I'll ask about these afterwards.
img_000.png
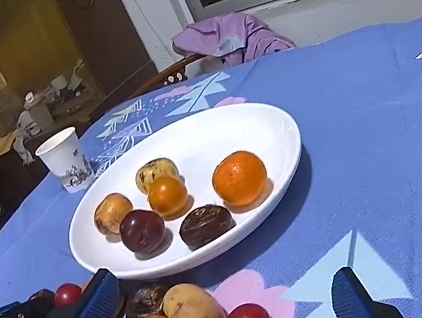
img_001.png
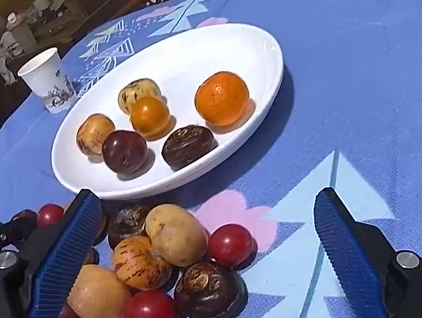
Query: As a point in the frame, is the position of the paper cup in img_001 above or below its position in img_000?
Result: Above.
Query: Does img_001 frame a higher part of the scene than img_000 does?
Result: No.
